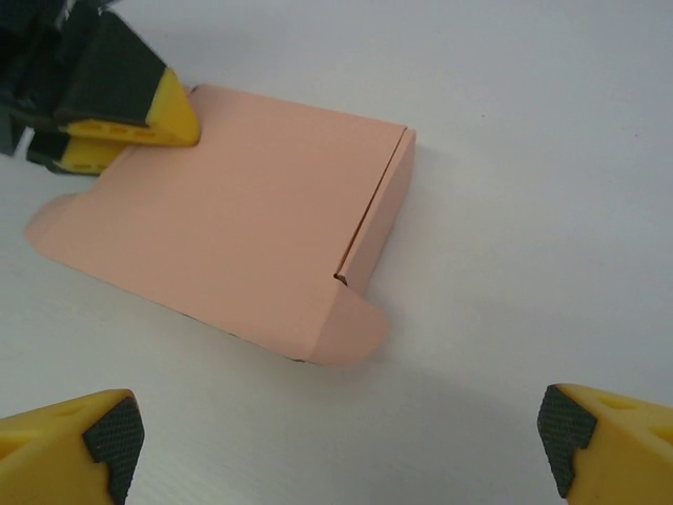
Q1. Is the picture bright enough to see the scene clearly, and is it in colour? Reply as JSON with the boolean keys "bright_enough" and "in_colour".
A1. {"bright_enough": true, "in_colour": true}

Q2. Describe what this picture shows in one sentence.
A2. A black and yellow gripper at the upper left touches a pink cardboard box on a white surface, while two yellow fingertips with dark pads reach in from the bottom corners.

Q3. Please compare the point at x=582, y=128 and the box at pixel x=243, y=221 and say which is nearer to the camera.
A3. the box at pixel x=243, y=221

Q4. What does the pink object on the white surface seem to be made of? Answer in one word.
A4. Cardboard

